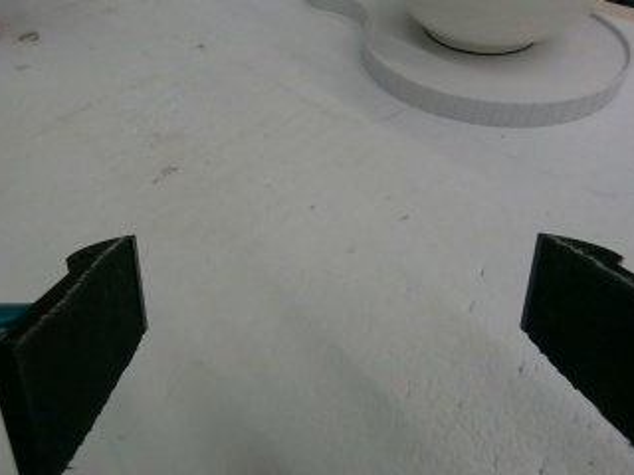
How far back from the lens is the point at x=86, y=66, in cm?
approximately 30.6 centimeters
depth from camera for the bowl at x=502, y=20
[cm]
approximately 24.4 centimeters
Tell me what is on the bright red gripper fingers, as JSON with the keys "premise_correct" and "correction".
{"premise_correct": false, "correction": "The gripper fingers are black, not bright red, and nothing is held between them."}
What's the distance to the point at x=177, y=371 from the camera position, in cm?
approximately 15.4 centimeters
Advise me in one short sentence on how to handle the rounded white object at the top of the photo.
Grip it gently from both sides and lift it straight up, since it may be fragile.
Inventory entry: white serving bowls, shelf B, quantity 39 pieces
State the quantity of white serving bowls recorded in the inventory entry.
39 pieces
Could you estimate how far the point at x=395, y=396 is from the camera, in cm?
approximately 14.9 centimeters
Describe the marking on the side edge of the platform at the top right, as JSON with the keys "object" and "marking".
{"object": "platform", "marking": "thin vertical lines or ridges"}
